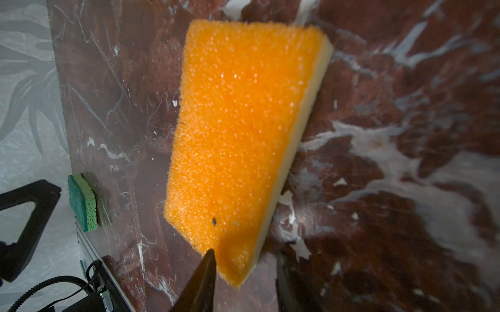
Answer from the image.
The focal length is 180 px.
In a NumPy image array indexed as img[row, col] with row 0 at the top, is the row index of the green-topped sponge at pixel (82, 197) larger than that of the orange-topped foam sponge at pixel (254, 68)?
yes

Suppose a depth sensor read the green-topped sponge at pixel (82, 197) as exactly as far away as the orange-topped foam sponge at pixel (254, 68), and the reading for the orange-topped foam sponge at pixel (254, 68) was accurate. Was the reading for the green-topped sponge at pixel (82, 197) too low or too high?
too low

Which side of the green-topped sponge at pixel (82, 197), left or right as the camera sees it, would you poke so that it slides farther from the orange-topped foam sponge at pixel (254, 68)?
right

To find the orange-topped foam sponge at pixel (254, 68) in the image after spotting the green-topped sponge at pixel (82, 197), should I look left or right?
right

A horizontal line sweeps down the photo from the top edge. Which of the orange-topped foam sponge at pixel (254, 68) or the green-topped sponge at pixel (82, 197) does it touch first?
the orange-topped foam sponge

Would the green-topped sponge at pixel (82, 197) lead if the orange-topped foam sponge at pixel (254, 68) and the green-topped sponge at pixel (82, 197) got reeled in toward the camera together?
no

